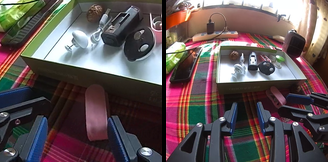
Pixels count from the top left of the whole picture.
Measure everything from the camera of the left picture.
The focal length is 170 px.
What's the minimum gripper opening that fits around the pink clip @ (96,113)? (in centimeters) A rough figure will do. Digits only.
2
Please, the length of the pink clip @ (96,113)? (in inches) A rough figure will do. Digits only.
2
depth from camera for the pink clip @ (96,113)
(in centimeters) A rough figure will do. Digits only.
13
